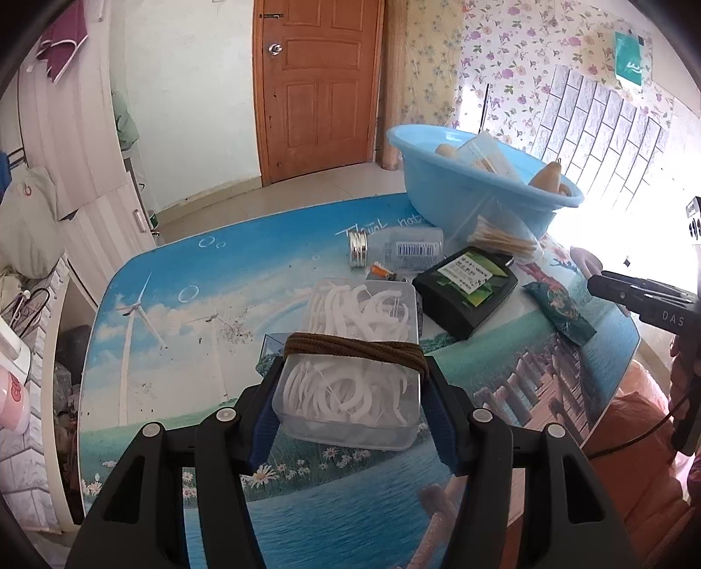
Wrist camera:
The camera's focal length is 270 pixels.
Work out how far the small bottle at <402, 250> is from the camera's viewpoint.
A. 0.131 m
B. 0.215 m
B. 0.215 m
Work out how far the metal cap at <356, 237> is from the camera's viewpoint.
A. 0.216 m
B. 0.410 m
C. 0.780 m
A. 0.216 m
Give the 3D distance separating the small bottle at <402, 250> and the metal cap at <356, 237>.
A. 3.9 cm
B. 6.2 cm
A. 3.9 cm
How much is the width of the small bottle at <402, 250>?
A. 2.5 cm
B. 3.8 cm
B. 3.8 cm
